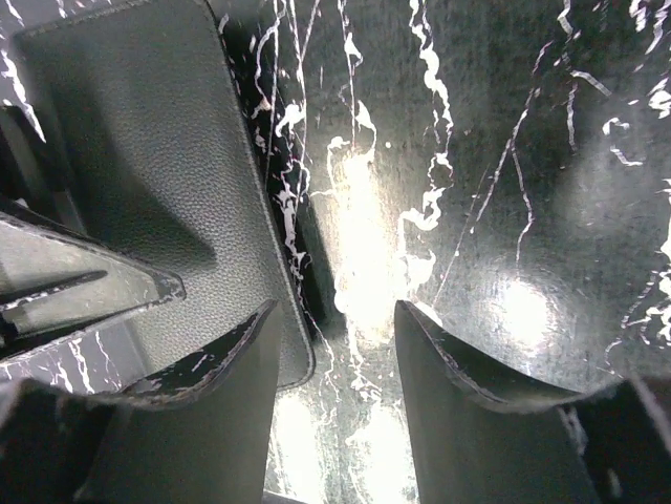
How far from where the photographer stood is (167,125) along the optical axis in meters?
0.228

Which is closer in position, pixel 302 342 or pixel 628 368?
pixel 628 368

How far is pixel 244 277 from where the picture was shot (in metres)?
0.243

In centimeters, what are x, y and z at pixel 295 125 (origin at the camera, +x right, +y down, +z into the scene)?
(-2.5, -7.2, 22.7)

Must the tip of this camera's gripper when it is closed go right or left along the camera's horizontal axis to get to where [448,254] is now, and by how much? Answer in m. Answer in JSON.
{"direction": "right", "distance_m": 0.059}

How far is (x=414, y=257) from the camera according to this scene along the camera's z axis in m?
0.224

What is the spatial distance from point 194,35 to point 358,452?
279 mm

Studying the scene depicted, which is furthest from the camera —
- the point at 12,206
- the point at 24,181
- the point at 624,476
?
the point at 24,181

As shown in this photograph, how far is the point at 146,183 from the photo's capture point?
237 mm

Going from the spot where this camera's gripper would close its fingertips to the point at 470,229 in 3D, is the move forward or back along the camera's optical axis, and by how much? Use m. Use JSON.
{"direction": "forward", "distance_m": 0.058}

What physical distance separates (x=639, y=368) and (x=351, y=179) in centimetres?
17.1

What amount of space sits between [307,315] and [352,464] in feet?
0.386

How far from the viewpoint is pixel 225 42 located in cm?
22.8

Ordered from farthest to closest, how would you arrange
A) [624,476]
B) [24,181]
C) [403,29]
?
[24,181], [403,29], [624,476]

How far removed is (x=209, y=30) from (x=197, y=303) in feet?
0.506

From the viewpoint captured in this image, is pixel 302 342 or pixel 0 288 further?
pixel 302 342

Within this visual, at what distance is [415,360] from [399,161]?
12.4 cm

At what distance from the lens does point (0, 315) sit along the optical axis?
172 mm

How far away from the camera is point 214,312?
0.250 meters

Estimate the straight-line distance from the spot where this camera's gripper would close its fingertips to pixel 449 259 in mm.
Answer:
92

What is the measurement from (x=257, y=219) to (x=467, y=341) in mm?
137

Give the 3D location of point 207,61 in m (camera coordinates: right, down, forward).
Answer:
(-0.072, -0.106, 0.221)

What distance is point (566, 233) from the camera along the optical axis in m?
0.191

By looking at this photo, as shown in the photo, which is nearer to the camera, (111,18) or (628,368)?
(628,368)

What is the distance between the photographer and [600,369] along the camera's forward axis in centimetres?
20.4

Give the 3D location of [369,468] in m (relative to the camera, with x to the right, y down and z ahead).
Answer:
(0.021, 0.149, 0.286)

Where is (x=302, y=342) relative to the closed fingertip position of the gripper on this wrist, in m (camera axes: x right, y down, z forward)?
(-0.022, 0.035, 0.109)
